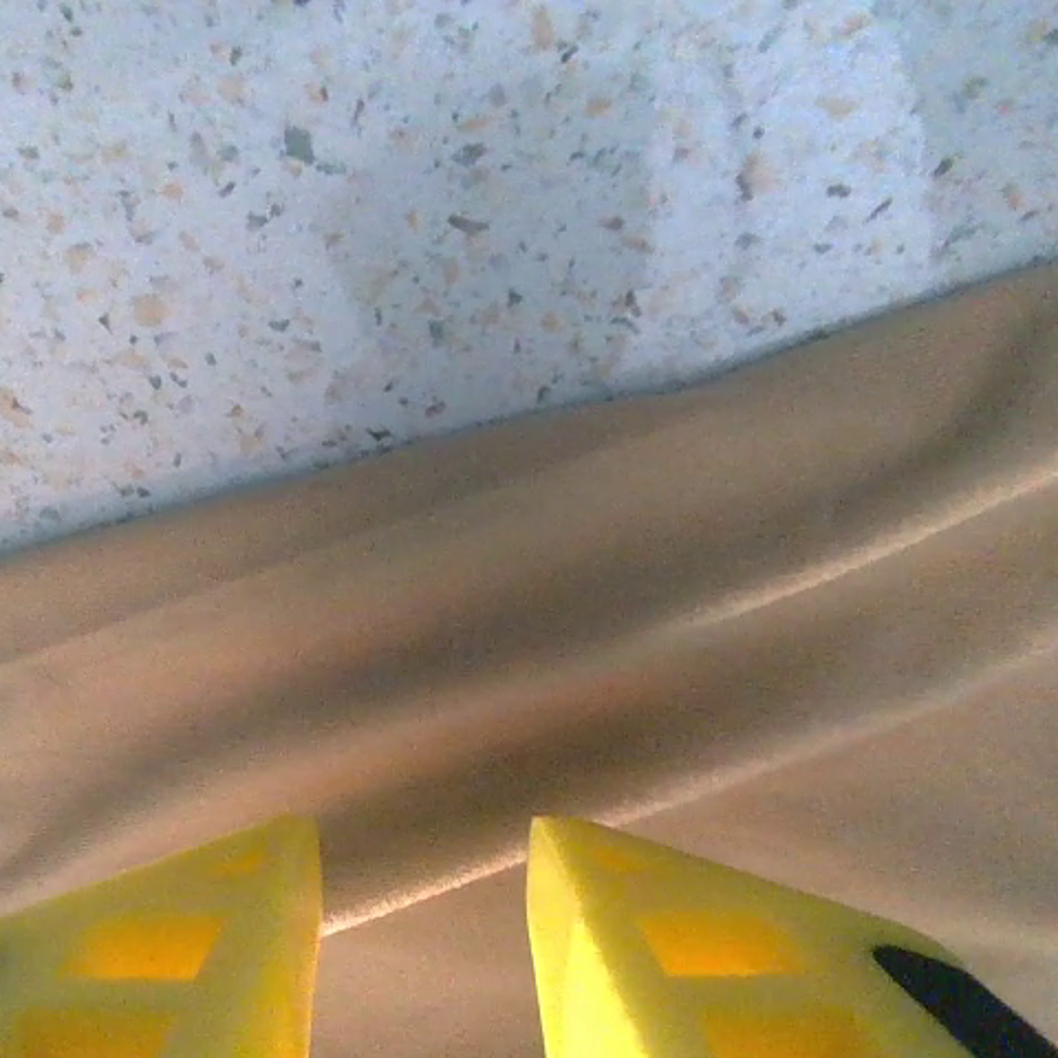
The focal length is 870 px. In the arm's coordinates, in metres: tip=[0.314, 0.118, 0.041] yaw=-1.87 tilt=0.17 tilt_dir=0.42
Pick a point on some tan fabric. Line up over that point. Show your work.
Tan fabric: pixel (772, 618)
Where the gripper would land: (446, 712)
Gap right in the picture ≈ 0.042 m
Gap up in the picture ≈ 0.016 m
Picture right, in the arm's axes = (cos(yaw), sin(yaw)) = (cos(-1.87), sin(-1.87)) = (-0.295, -0.956)
Picture up, in the arm's axes = (-sin(yaw), cos(yaw)) = (0.956, -0.295)
Move = gap right * picture right + gap up * picture up = 0.042 * (-0.295, -0.956) + 0.016 * (0.956, -0.295) = (0.003, -0.045) m
New position = tip + move = (0.314, 0.118) + (0.003, -0.045) = (0.317, 0.073) m
Length of the move = sqrt(0.003^2 + (-0.045)^2) = 0.045 m
Lined up before the move (within 0.02 m)? 0.045 >= 0.02, so no
